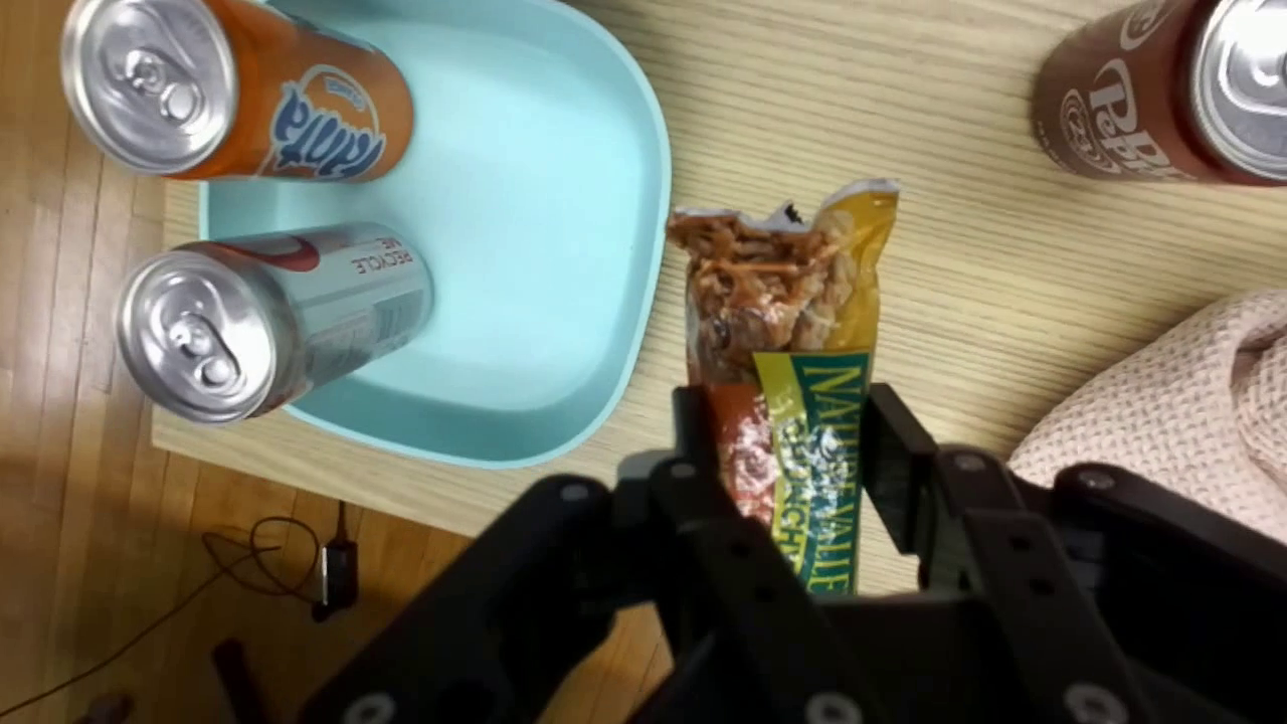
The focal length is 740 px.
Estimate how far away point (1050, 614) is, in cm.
8.6
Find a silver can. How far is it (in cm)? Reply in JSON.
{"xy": [342, 302], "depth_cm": 24.6}
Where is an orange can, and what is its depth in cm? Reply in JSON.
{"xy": [332, 121], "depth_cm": 24.3}
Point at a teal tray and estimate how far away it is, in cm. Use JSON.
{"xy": [523, 251], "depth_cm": 31.3}
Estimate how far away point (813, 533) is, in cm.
15.5
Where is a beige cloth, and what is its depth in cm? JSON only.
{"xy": [1136, 412], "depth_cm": 26.2}
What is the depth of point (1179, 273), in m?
0.281
